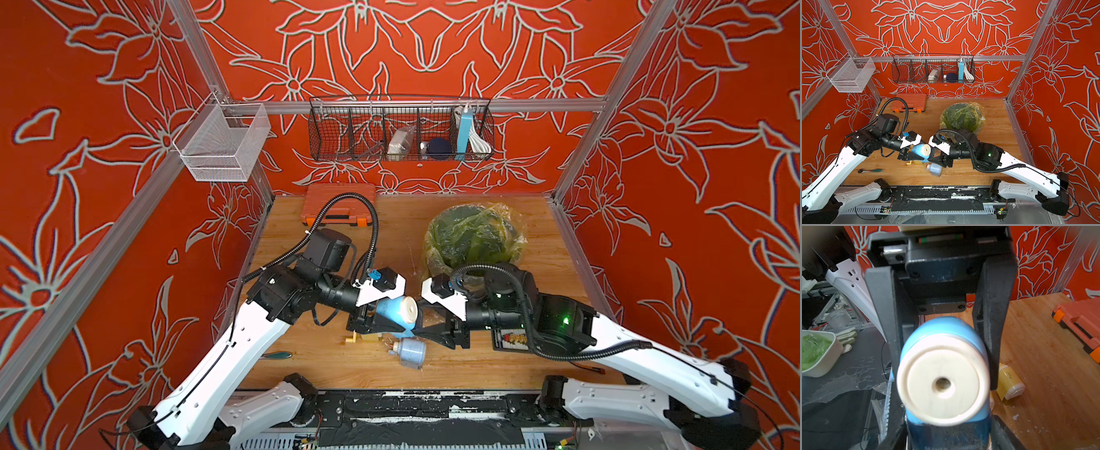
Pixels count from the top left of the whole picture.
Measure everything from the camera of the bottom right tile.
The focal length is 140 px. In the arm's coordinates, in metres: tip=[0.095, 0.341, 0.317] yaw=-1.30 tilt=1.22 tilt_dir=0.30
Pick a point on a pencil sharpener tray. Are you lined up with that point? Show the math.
Pencil sharpener tray: at (949, 440)
Spot straight below the gripper: (949, 423)
Offset right in the picture ≈ 0.001 m
Offset up in the picture ≈ -0.011 m
Picture right, in the arm's axes = (cos(yaw), sin(yaw)) = (cos(-1.30), sin(-1.30)) = (0.267, -0.964)
Picture up, in the arm's axes = (-sin(yaw), cos(yaw)) = (0.964, 0.267)
Move = offset right × picture right + offset up × picture up = 0.001 × (0.267, -0.964) + (-0.011) × (0.964, 0.267) = (-0.010, -0.004) m
New position = tip + move = (0.095, 0.341) + (-0.010, -0.004) = (0.085, 0.337) m
Length of the move = √((-0.010)² + (-0.004)²) = 0.011 m
Lined up (within 0.02 m)? 0.011 < 0.02, so yes
